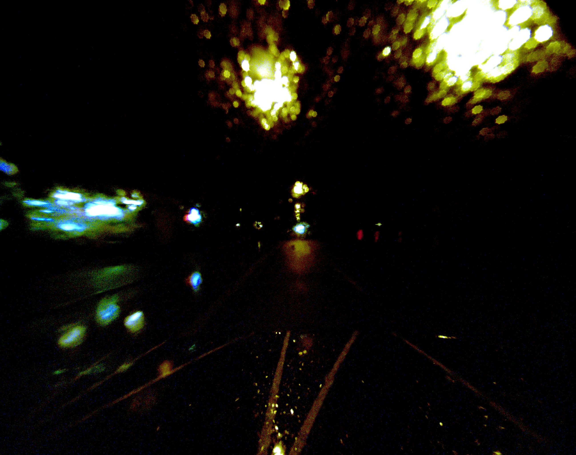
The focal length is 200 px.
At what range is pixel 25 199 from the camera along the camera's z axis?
245 inches

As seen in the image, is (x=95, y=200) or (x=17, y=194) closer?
(x=17, y=194)

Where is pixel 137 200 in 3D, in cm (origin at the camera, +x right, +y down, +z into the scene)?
(-740, -144, 986)

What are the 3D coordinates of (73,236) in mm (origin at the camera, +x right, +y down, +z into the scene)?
(-10614, 318, 9974)

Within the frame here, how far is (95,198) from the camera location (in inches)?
345

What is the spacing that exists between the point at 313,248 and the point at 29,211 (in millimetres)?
12468

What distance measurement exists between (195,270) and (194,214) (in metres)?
9.91

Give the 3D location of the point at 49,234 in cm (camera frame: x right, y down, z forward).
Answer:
(-1159, 21, 979)

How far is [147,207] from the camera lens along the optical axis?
1289cm

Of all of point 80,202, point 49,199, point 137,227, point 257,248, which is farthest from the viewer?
point 257,248

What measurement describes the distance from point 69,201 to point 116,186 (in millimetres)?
3447

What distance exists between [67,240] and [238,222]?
1120 inches

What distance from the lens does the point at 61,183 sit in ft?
26.8

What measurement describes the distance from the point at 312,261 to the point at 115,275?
7490 millimetres

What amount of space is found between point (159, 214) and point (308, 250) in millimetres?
10467

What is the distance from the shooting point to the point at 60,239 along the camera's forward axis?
9.76m

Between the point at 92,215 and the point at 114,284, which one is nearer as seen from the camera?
the point at 114,284

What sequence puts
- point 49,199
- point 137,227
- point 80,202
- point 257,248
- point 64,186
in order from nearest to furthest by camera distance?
1. point 64,186
2. point 49,199
3. point 80,202
4. point 137,227
5. point 257,248

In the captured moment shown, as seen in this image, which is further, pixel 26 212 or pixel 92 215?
pixel 92 215

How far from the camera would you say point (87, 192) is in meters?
8.39

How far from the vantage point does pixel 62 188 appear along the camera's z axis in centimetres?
819

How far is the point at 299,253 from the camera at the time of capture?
1127cm

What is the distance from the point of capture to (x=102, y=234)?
10.2 metres
